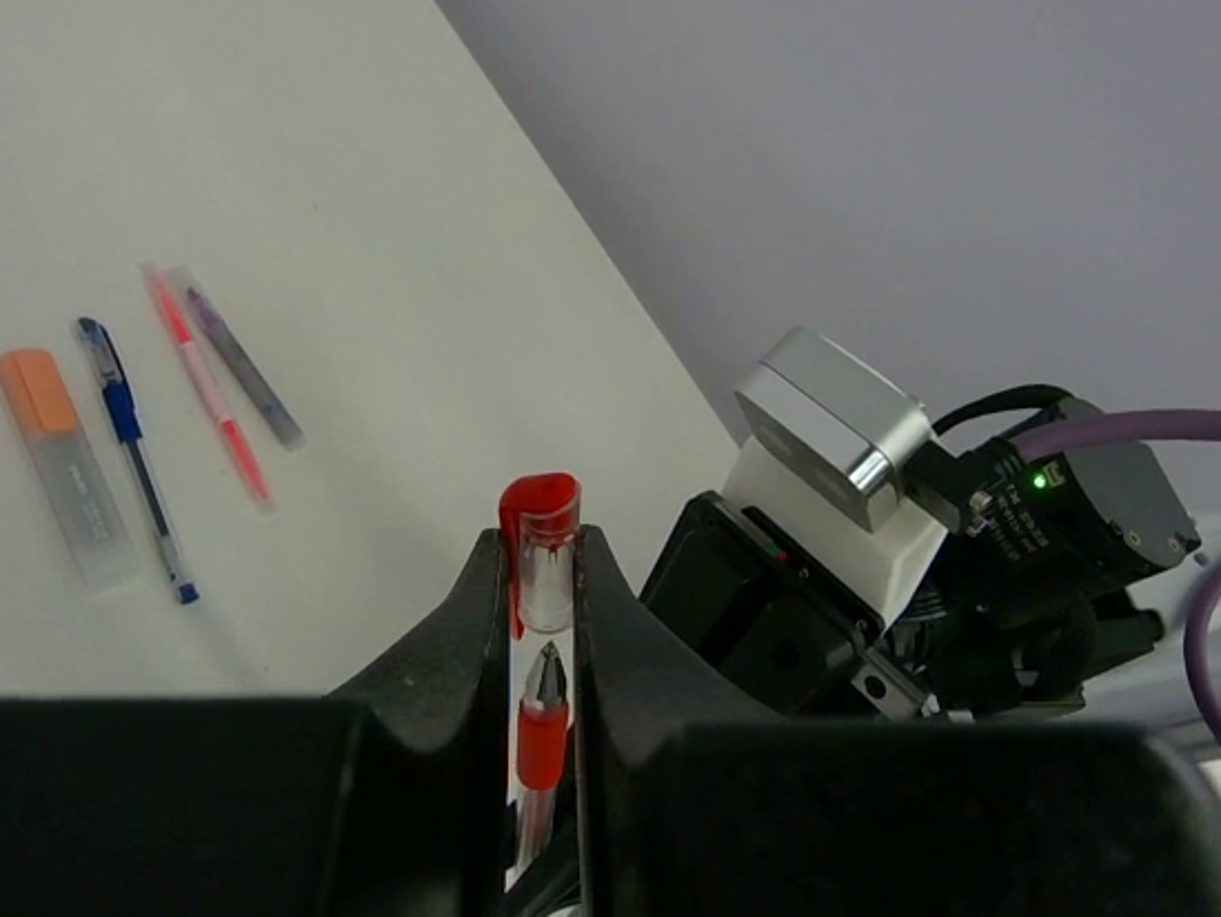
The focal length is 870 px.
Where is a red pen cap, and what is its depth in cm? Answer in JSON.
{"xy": [542, 536], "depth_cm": 13.5}
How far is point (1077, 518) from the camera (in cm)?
24.3
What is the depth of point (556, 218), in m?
0.770
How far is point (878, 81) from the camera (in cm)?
69.6
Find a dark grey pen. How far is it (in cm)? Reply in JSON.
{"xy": [245, 367], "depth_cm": 47.6}
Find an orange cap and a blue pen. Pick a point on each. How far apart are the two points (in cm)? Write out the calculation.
Orange cap: pixel (38, 394), depth ~ 38.6 cm
Blue pen: pixel (123, 414), depth ~ 41.6 cm
Difference in the image plane ~ 2.5 cm
Depth difference = 41.6 - 38.6 = 3.0 cm
Straight-line distance = sqrt(difference in the image plane**2 + depth difference**2) = sqrt(2.5**2 + 3.0**2) = 3.9 cm
